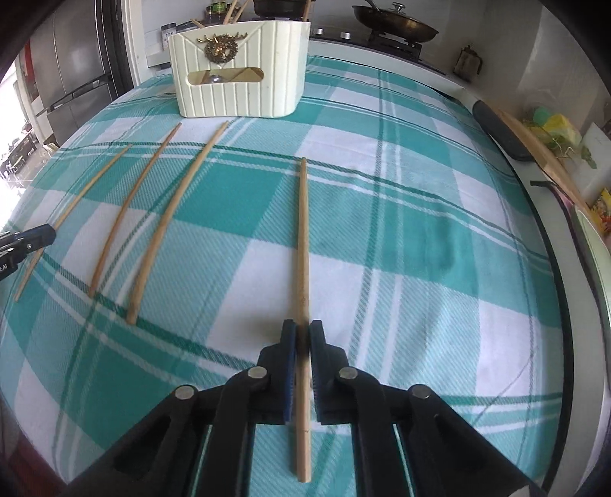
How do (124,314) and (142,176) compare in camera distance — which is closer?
(124,314)

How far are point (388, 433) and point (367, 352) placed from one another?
78 millimetres

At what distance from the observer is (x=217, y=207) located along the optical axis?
0.540 feet

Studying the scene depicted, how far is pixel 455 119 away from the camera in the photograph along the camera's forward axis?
339 millimetres

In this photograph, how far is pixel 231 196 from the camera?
0.561 feet

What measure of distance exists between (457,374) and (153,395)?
18.6cm

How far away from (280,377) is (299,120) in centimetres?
26.8

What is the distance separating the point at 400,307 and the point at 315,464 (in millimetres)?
106

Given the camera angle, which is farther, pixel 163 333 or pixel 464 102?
pixel 464 102

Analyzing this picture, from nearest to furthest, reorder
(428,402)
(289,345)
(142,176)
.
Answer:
1. (428,402)
2. (289,345)
3. (142,176)

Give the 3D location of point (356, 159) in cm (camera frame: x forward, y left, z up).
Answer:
(20.8, -5.3, 10.2)

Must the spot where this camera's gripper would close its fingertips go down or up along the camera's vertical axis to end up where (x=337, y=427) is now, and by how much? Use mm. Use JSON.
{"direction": "down", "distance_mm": 49}

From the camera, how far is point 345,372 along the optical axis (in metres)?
0.073

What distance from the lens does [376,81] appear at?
1.255 ft

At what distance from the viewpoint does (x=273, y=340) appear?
12.3 centimetres

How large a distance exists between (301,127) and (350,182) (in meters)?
0.103

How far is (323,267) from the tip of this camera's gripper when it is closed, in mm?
41

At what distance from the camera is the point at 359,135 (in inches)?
9.19

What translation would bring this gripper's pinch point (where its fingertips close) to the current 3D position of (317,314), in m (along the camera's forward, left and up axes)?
(0.003, -0.008, 0.008)

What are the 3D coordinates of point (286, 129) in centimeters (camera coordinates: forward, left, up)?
(22.8, 1.7, 14.9)

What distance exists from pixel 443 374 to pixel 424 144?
270mm

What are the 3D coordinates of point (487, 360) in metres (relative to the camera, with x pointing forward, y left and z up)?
(0.119, -0.134, -0.070)

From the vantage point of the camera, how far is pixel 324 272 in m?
0.145

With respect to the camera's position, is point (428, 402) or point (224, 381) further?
point (224, 381)

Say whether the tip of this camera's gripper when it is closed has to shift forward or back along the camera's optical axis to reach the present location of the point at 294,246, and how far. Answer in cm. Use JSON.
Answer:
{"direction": "forward", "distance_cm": 2.4}

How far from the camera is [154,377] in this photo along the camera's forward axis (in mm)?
103

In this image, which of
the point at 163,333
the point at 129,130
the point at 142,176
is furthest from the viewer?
the point at 129,130
